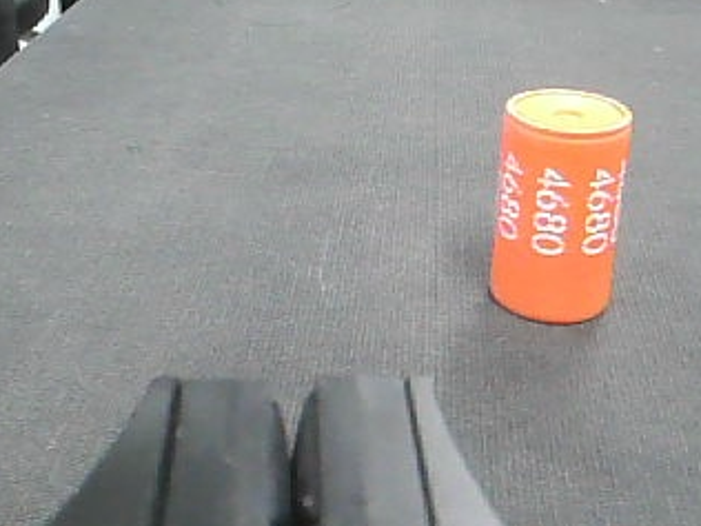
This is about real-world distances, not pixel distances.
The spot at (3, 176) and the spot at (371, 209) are 7.0 inches apart.
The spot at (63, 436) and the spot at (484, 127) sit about 12.9 inches from each other.
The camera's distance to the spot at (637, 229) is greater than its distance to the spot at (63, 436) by 6.0 inches.
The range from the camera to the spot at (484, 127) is 23.7 inches.
